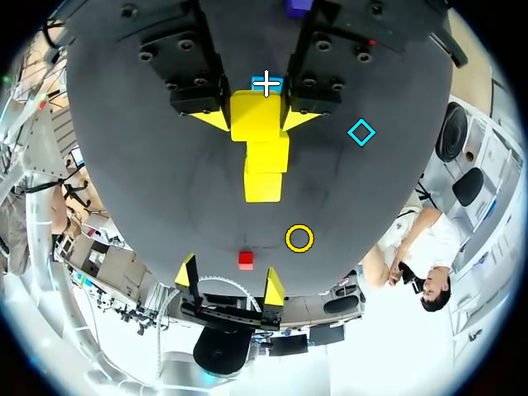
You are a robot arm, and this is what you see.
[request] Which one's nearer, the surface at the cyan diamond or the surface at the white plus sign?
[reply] surface at the white plus sign
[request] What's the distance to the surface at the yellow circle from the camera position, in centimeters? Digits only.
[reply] 34.3
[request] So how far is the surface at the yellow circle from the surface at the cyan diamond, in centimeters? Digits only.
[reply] 23.6
